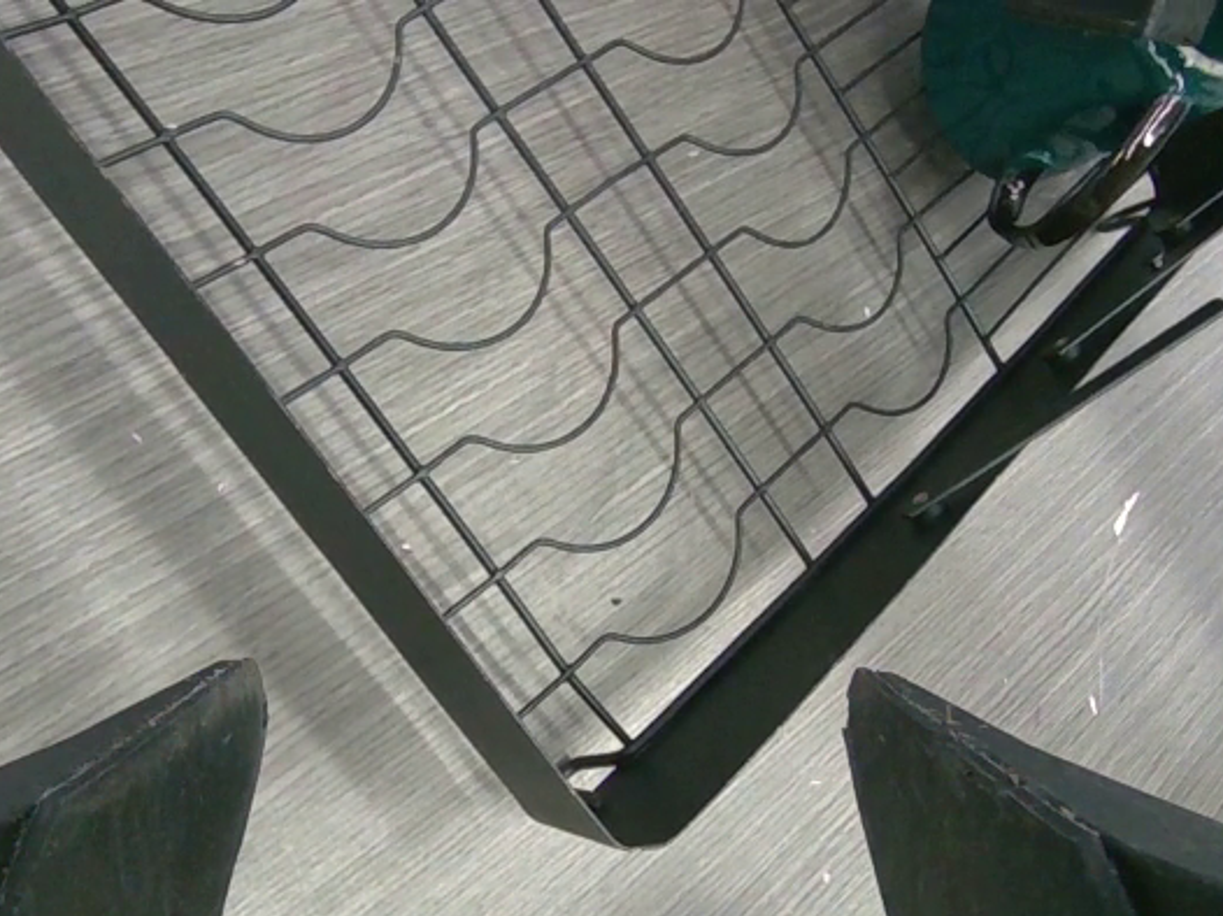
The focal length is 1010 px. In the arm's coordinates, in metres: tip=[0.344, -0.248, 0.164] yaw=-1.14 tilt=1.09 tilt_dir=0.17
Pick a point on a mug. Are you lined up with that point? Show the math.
Mug: pixel (1052, 98)
Where the gripper would land, going straight down: (326, 701)
Error right in the picture ≈ 0.219 m
Error up in the picture ≈ 0.202 m
Picture right, in the arm's axes = (cos(yaw), sin(yaw)) = (cos(-1.14), sin(-1.14)) = (0.418, -0.909)
Picture up, in the arm's axes = (-sin(yaw), cos(yaw)) = (0.909, 0.418)
Move = error right * picture right + error up * picture up = 0.219 * (0.418, -0.909) + 0.202 * (0.909, 0.418) = (0.275, -0.115) m
New position = tip + move = (0.344, -0.248) + (0.275, -0.115) = (0.619, -0.363) m
Length of the move = sqrt(0.275^2 + (-0.115)^2) = 0.298 m
Lined up (within 0.02 m)? 0.298 >= 0.02, so no
